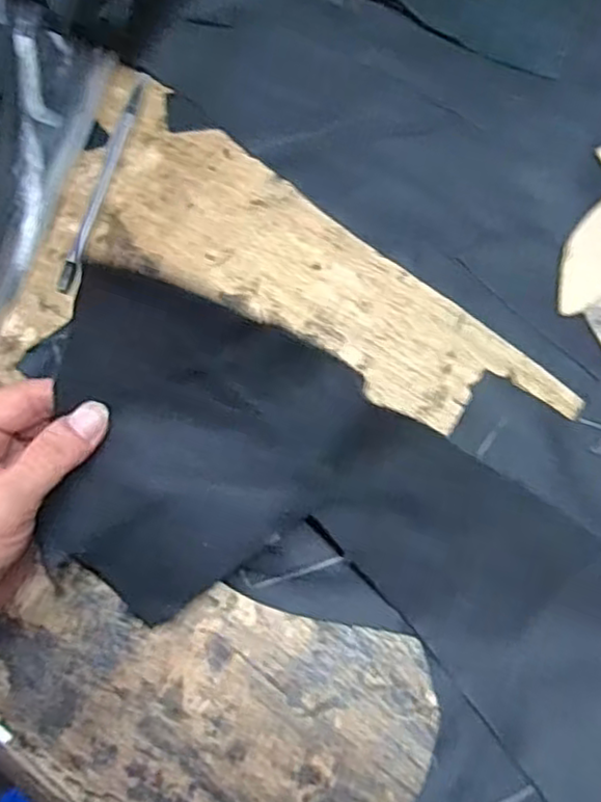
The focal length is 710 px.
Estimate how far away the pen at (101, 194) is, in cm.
41.0
